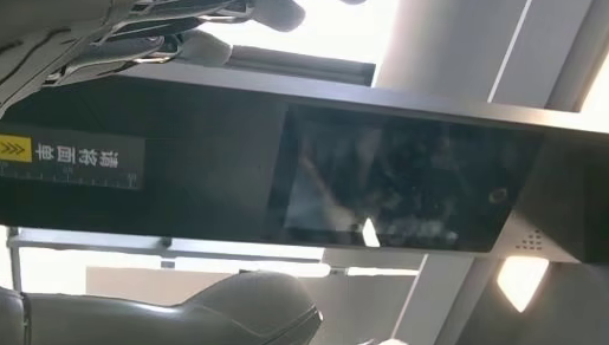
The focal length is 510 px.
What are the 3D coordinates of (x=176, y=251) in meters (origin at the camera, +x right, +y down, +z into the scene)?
(-0.395, 0.241, 1.563)

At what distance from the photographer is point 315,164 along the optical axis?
1.223 ft

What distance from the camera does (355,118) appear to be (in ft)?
1.167

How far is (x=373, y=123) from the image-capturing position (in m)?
0.359

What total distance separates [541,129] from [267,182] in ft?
0.646

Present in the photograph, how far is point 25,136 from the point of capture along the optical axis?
1.096 feet

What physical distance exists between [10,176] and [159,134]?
0.113 m

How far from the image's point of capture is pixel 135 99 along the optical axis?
33.1 cm

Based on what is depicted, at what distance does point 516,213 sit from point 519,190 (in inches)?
0.83

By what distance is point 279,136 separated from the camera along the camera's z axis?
0.357m

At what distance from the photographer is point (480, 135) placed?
14.53 inches

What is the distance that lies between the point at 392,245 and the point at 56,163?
261 mm

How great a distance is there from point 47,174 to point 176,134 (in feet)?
0.324

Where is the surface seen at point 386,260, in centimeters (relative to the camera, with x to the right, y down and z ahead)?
(26.6, 29.0, 173.3)

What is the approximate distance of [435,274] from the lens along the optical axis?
1.675 m

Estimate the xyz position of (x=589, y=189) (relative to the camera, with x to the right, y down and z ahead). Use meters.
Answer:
(0.213, 0.012, 0.396)

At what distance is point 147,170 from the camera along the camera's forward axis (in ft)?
1.184

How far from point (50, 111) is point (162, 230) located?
122 mm
